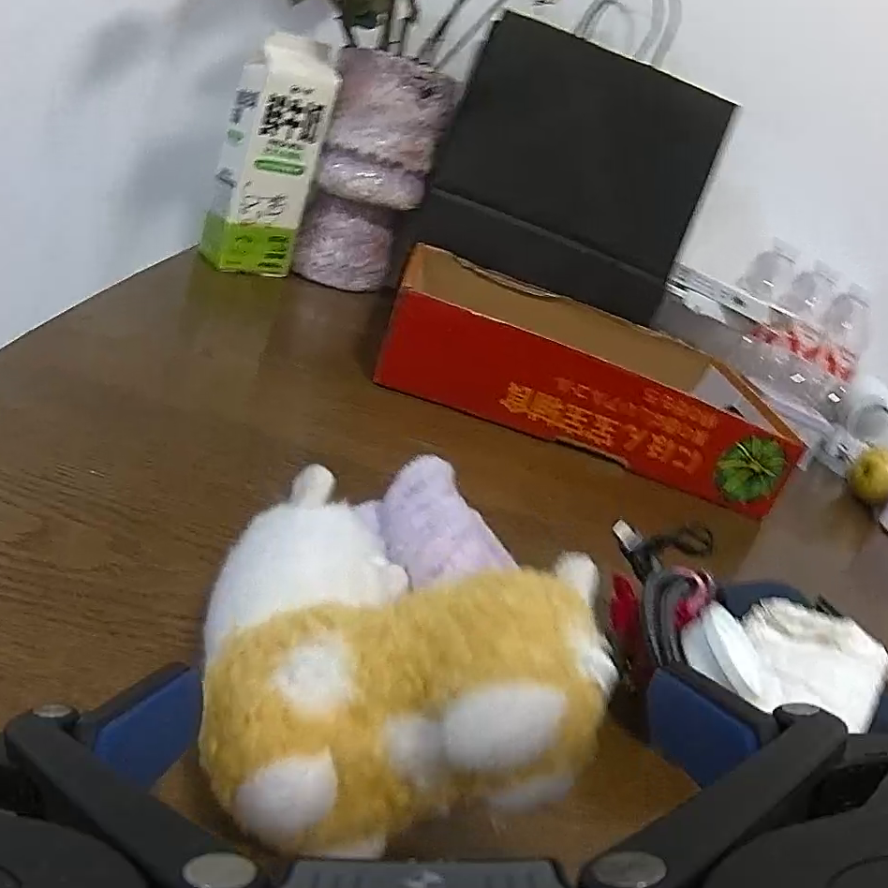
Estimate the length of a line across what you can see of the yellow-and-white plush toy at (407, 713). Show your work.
Real span ≈ 5.1 cm
Edges: (389, 600), (425, 816)
Apparent span = √((425 − 389)² + (816 − 600)²) = 219 px
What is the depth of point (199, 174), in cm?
71.8
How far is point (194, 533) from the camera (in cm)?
27.2
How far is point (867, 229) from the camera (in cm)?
69.9
